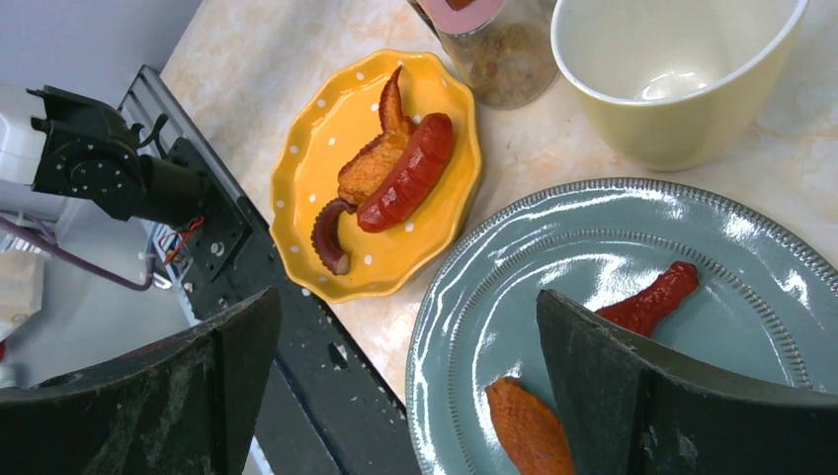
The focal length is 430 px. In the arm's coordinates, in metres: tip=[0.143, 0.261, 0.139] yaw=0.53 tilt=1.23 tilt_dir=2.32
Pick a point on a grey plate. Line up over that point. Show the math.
Grey plate: pixel (586, 239)
Where the gripper would land: (519, 329)
Offset right in the image ≈ 0.044 m
Offset up in the image ≈ 0.046 m
Image right, in the arm's axes = (cos(yaw), sin(yaw)) = (cos(0.53), sin(0.53)) = (0.863, 0.506)
Image up, in the arm's axes = (-sin(yaw), cos(yaw)) = (-0.506, 0.863)
Move = offset right × image right + offset up × image up = 0.044 × (0.863, 0.506) + 0.046 × (-0.506, 0.863) = (0.015, 0.062) m
New position = tip + move = (0.143, 0.261) + (0.015, 0.062) = (0.158, 0.323) m
Distance to move = √(0.015² + 0.062²) = 0.064 m
Lined up to begin with (within 0.02 m)? 0.064 ≥ 0.02, so no
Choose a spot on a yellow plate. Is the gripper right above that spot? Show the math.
Yellow plate: pixel (336, 124)
Where the gripper would land: (519, 329)
Offset right in the image ≈ -0.144 m
Offset up in the image ≈ 0.178 m
Image right, in the arm's axes = (cos(yaw), sin(yaw)) = (cos(0.53), sin(0.53)) = (0.863, 0.506)
Image up, in the arm's axes = (-sin(yaw), cos(yaw)) = (-0.506, 0.863)
Move = offset right × image right + offset up × image up = -0.144 × (0.863, 0.506) + 0.178 × (-0.506, 0.863) = (-0.214, 0.081) m
New position = tip + move = (0.143, 0.261) + (-0.214, 0.081) = (-0.071, 0.342) m
Distance to move = √((-0.214)² + 0.081²) = 0.229 m
Lined up (within 0.02 m)? 0.229 ≥ 0.02, so no
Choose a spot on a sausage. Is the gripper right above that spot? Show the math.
Sausage: pixel (411, 180)
Where the gripper would land: (519, 329)
Offset right in the image ≈ -0.057 m
Offset up in the image ≈ 0.097 m
Image right, in the arm's axes = (cos(yaw), sin(yaw)) = (cos(0.53), sin(0.53)) = (0.863, 0.506)
Image up, in the arm's axes = (-sin(yaw), cos(yaw)) = (-0.506, 0.863)
Move = offset right × image right + offset up × image up = -0.057 × (0.863, 0.506) + 0.097 × (-0.506, 0.863) = (-0.098, 0.055) m
New position = tip + move = (0.143, 0.261) + (-0.098, 0.055) = (0.045, 0.316) m
Distance to move = √((-0.098)² + 0.055²) = 0.112 m
Lined up (within 0.02 m)? 0.112 ≥ 0.02, so no
